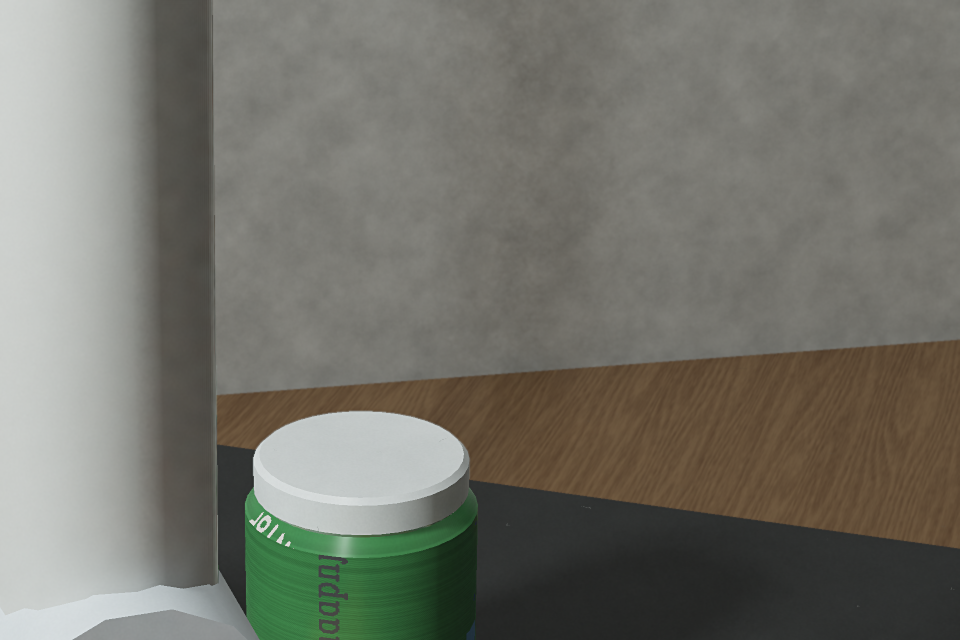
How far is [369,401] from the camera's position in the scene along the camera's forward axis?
3.542m

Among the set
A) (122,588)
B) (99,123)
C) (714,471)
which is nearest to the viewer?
(99,123)

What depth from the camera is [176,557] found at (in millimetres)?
710

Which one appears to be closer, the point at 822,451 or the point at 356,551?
the point at 356,551

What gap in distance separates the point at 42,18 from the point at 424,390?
2.932 meters

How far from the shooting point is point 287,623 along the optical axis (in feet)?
3.161

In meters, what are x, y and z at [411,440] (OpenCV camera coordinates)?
(-0.024, 0.042, 0.986)

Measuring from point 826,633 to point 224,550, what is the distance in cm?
24.9

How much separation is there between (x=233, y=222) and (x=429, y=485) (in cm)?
254.0

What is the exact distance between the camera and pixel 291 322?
3538mm

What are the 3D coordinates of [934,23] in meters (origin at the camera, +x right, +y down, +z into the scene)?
(0.582, -0.380, 3.585)

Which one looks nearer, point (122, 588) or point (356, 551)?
point (122, 588)

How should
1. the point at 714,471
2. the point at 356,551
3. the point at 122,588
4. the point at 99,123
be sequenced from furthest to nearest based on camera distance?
the point at 714,471, the point at 356,551, the point at 122,588, the point at 99,123

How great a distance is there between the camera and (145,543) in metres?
0.703

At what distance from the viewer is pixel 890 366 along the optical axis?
3.678 m

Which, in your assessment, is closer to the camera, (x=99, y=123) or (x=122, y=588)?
(x=99, y=123)

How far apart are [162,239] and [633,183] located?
2.913m

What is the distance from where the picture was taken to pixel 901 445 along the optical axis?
11.312 feet

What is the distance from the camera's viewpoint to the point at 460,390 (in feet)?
11.742

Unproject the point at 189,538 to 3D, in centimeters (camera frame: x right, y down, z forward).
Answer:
(-7.4, 5.6, 71.3)

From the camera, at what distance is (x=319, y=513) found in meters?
0.945

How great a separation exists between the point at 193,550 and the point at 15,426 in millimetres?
57

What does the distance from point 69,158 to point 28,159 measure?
0.011m
